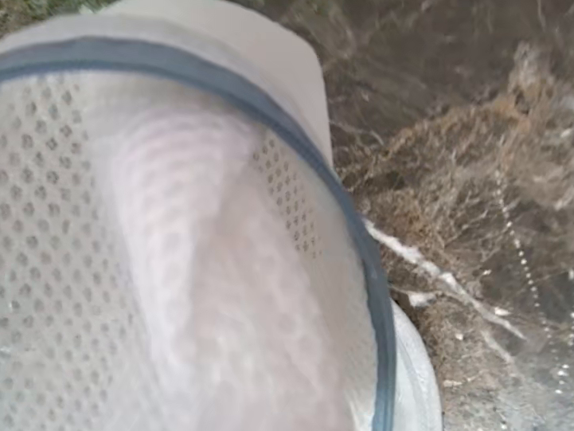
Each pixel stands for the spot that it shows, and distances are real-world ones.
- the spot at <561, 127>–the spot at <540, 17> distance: 0.041 m
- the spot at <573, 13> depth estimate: 0.214 m
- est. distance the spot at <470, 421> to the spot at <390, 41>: 0.160 m
